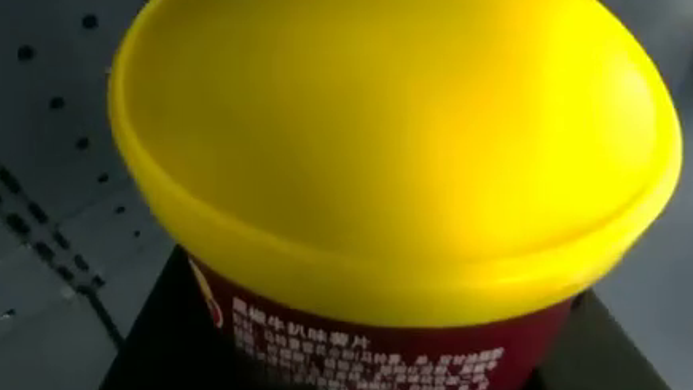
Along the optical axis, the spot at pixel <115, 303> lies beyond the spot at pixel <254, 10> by 20.2 cm.
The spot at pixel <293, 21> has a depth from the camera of 6.3 cm.
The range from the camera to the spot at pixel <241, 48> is 6.0 cm.
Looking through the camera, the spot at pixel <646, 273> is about 28.1 cm away.
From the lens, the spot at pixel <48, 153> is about 21.4 cm away.
